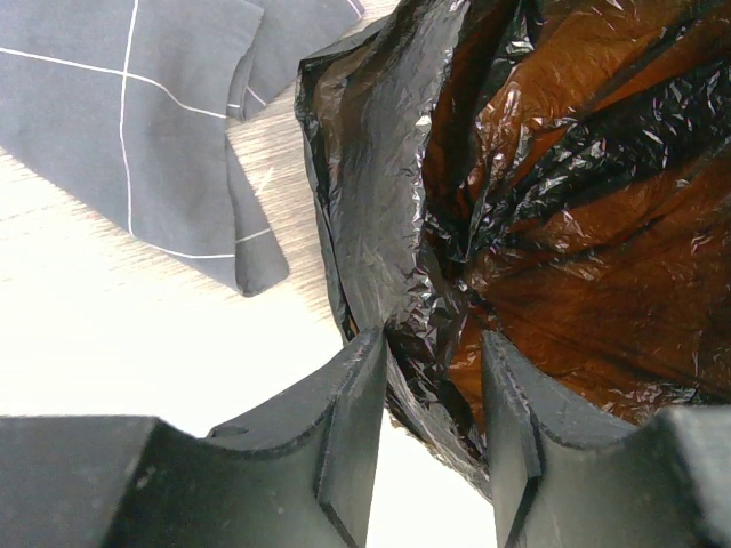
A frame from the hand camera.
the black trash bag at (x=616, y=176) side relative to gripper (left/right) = right
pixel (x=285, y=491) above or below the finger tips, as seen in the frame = below
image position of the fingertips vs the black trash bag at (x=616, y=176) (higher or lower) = lower
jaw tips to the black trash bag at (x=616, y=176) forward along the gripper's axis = 6.1 inches
